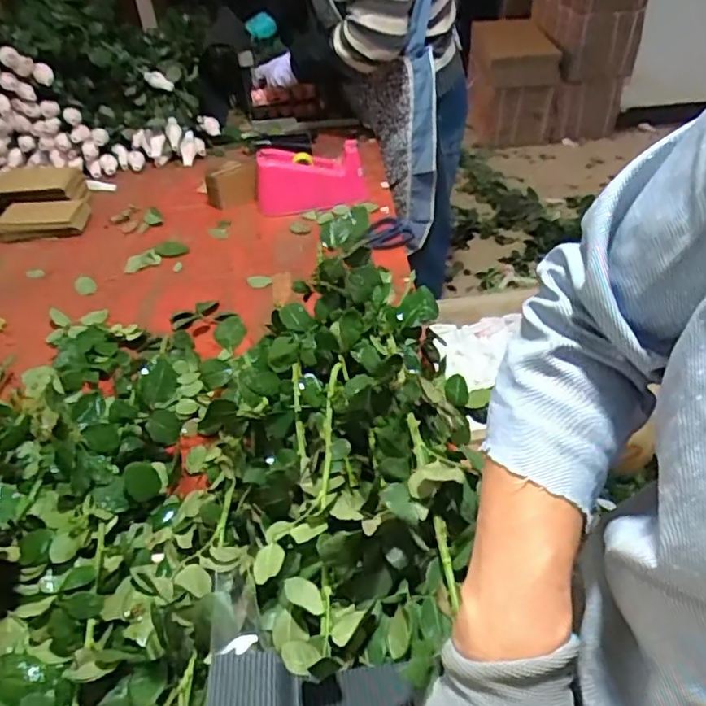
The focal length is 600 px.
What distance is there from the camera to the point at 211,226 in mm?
1168

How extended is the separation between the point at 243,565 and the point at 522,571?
28.1 cm

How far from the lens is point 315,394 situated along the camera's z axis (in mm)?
607

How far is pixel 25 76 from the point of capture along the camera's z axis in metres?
1.222

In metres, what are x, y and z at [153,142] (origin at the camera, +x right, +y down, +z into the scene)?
(-0.453, -0.477, 1.352)

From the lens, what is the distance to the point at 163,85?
4.732 feet

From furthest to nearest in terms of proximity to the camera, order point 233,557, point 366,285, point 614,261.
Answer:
point 366,285
point 233,557
point 614,261

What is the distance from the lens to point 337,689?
406mm

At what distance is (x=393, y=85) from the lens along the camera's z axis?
137.1 centimetres

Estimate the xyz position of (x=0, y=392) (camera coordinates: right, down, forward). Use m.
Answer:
(-0.490, 0.055, 0.828)

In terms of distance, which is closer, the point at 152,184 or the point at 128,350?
the point at 128,350

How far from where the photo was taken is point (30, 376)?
0.860m

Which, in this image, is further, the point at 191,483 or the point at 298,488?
the point at 191,483

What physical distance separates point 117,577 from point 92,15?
147.2cm

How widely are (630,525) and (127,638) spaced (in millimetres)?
468

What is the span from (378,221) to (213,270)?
319mm

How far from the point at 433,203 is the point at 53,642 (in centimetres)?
127.5

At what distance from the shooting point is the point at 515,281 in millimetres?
2363

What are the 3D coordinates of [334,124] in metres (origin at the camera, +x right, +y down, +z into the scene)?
(-0.046, -0.578, 1.507)

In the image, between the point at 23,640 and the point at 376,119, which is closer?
the point at 23,640

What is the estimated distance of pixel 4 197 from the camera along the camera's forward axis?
117.6cm

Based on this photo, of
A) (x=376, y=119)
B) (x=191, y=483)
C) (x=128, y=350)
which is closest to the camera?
(x=191, y=483)

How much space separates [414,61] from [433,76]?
55 mm
